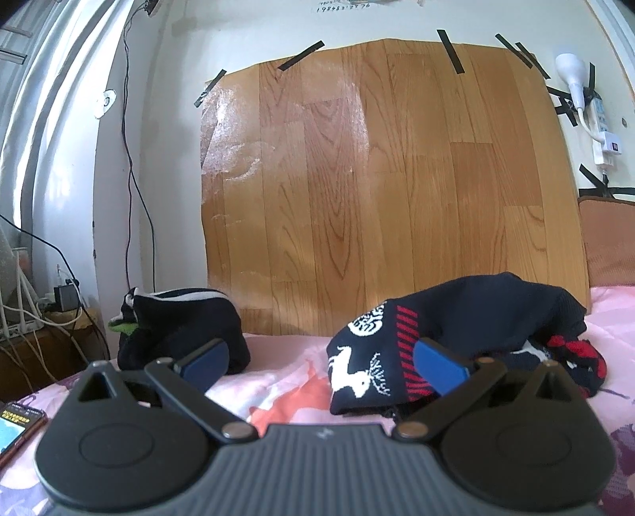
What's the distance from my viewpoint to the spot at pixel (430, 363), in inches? 4.5 in.
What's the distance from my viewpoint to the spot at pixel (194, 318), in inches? 15.3 in.
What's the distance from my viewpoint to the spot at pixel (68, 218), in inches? 20.3 in.
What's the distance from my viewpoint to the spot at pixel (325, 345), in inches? 17.4 in.
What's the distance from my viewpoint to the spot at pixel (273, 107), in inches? 20.6 in.
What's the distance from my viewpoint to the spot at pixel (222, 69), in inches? 21.3 in.
